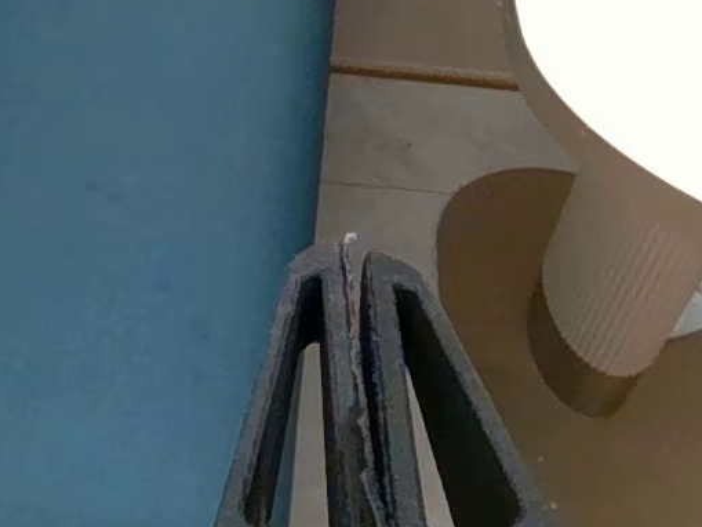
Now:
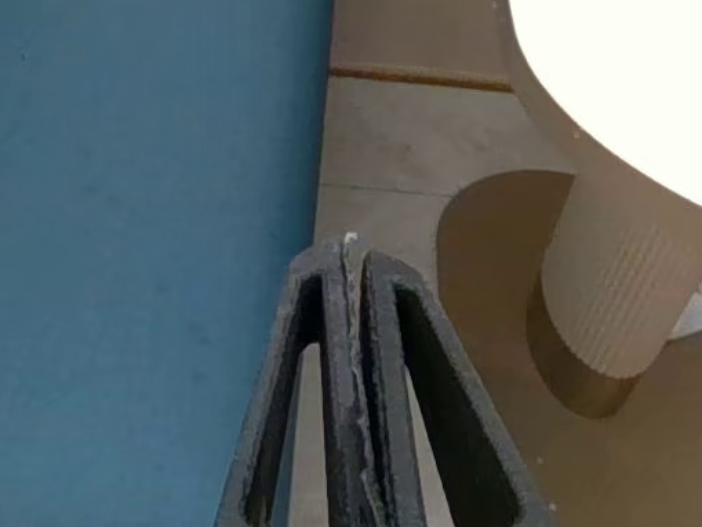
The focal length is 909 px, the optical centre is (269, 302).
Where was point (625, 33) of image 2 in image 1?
[629, 31]
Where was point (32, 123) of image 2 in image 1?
[32, 120]
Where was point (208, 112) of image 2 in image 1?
[209, 109]
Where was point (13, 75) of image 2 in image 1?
[13, 71]
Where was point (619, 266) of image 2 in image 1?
[621, 265]
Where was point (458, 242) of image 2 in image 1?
[459, 239]
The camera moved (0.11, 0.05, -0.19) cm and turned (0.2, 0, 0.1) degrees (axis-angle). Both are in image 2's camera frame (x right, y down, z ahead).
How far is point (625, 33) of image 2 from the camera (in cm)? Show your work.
Match in image 1: (629, 31)
Lens distortion: small
Without the rotation = (629, 31) rotated by (-0.2, 0, -0.1) degrees = (628, 34)
Shift in x = 628 − 625 = 3 px, too small to triangulate
Depth ≈ 44.3 cm
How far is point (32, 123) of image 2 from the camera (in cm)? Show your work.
Match in image 1: (32, 120)
Lens distortion: small
Without the rotation = (32, 120) rotated by (-0.2, 0, -0.1) degrees = (32, 124)
Shift in y = 124 − 123 = 1 px, too small to triangulate
Depth ≈ 85.0 cm
